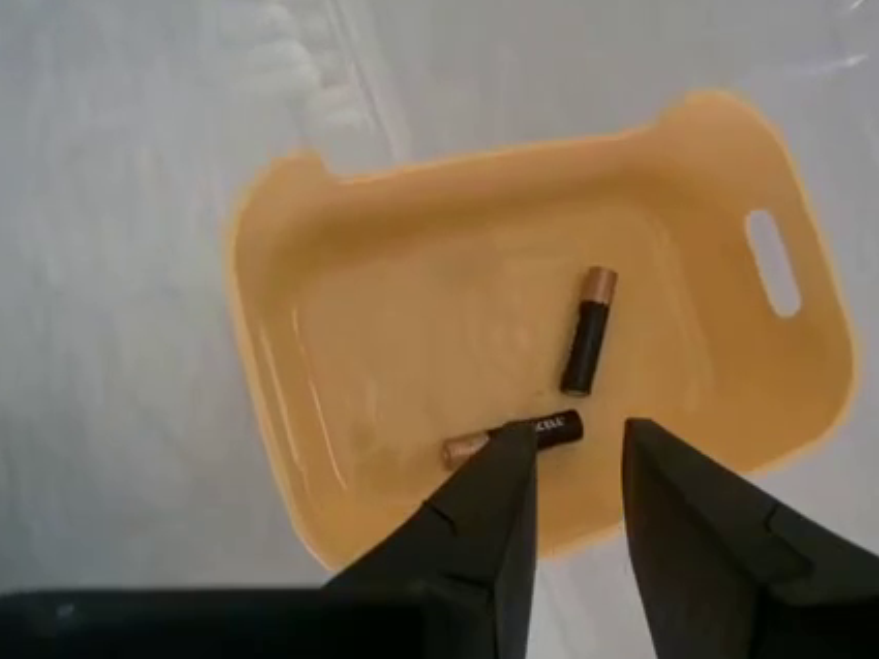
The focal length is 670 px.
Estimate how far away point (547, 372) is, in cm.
21.7
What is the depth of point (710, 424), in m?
0.218
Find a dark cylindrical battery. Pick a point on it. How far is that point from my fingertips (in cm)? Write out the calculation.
Where the fingertips would meet: at (581, 461), depth ≈ 10.9 cm
Dark cylindrical battery: at (598, 281), depth ≈ 22.0 cm
Ahead = object depth − fingertip depth = 22.0 − 10.9 = 11.1 cm
Right of the fingertips ≈ 1.6 cm
Down from the fingertips ≈ -4.0 cm
Distance = √(ahead² + right² + down²) = √(11.1² + 1.6² + (-4.0)²) = 11.9 cm
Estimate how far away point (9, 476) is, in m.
0.172
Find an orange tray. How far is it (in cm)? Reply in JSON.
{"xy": [406, 271], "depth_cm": 20.8}
